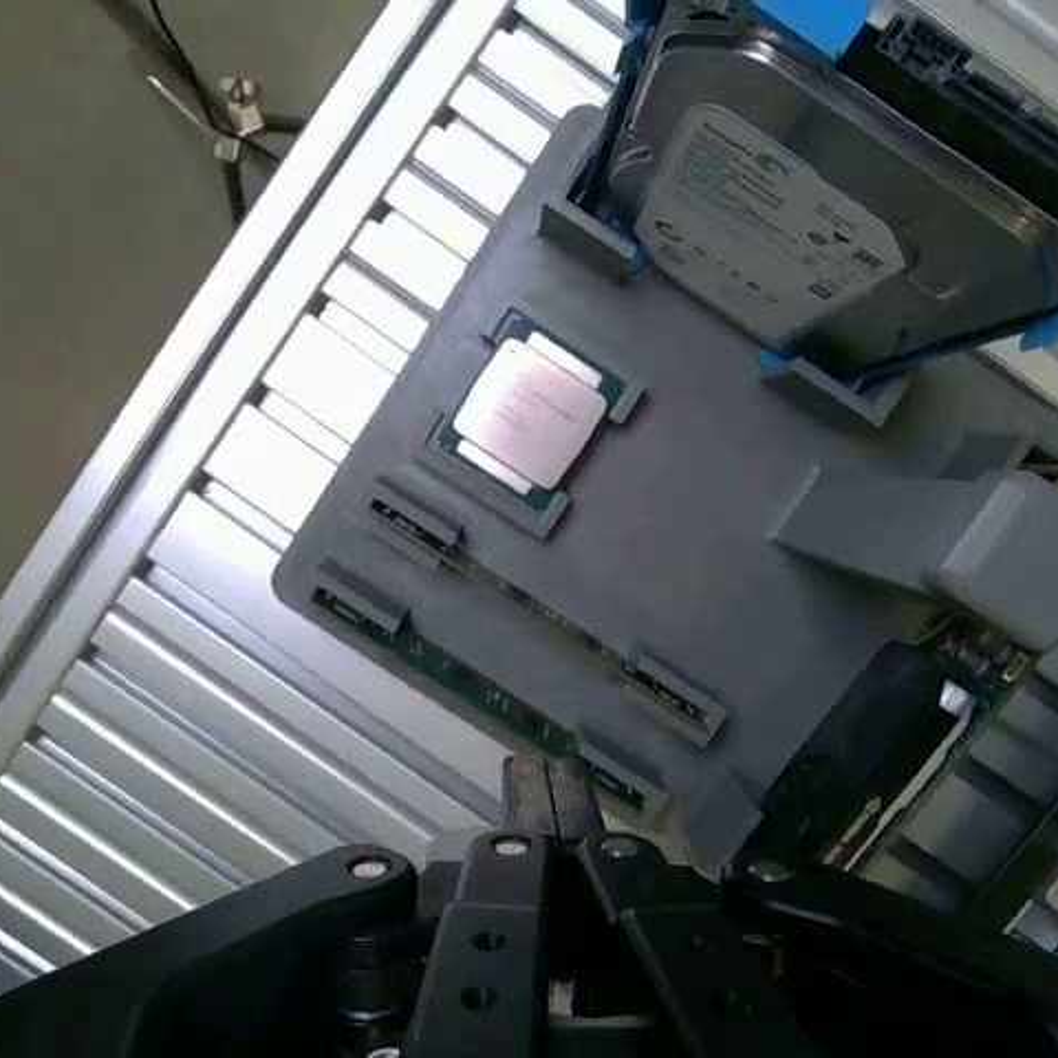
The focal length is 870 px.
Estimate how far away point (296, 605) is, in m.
0.322
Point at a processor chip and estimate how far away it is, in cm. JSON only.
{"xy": [530, 408], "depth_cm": 29.5}
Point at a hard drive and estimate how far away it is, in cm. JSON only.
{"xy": [867, 203], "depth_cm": 18.1}
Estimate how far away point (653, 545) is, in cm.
31.1
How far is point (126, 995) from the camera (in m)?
0.078
